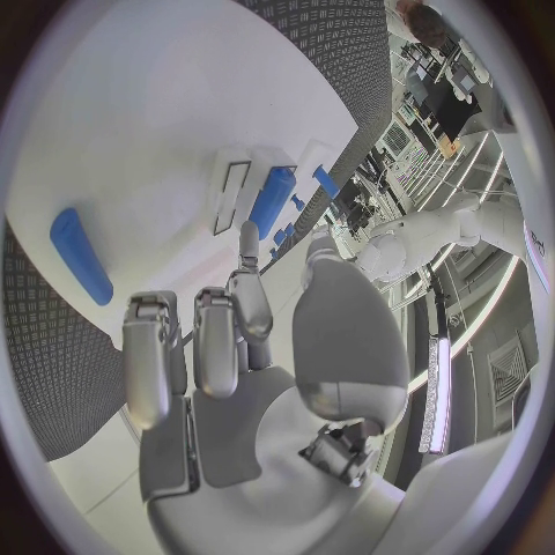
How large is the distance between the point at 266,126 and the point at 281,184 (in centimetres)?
3.7

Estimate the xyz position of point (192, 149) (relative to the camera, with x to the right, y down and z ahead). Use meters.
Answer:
(-0.043, -0.055, 0.067)

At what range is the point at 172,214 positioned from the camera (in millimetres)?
86

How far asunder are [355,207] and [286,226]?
1741 millimetres

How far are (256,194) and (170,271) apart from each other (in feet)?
0.306

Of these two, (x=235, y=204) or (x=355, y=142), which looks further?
(x=355, y=142)

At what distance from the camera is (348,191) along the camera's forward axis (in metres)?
1.621

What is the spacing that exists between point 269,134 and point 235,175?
0.137 feet

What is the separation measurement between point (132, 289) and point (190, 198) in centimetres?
7.6

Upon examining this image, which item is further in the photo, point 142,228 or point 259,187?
point 259,187

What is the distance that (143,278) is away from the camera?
0.100m

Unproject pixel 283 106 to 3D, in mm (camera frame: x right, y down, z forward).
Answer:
(9, -99, 88)

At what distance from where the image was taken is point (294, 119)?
0.105 m

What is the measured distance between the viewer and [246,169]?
9.6 centimetres

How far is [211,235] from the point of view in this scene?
13.8 centimetres

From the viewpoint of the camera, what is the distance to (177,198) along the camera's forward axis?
81mm

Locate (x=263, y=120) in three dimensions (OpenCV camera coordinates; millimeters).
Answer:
(-6, -86, 86)

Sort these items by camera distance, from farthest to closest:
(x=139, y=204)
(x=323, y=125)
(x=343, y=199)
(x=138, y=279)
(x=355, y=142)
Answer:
(x=343, y=199) → (x=355, y=142) → (x=323, y=125) → (x=138, y=279) → (x=139, y=204)

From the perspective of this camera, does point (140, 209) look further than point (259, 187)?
No

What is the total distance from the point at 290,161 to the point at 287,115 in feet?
0.111

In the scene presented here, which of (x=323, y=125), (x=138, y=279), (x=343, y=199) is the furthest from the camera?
(x=343, y=199)

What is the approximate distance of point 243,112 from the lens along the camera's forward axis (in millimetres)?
72

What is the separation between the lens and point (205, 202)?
0.104 meters
